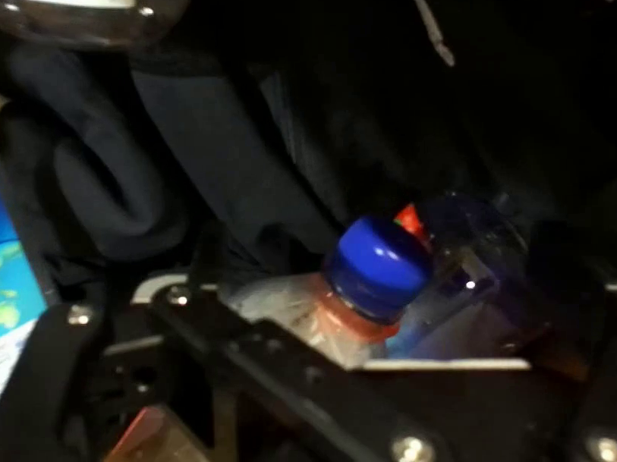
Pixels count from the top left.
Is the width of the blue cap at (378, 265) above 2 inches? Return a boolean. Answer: false
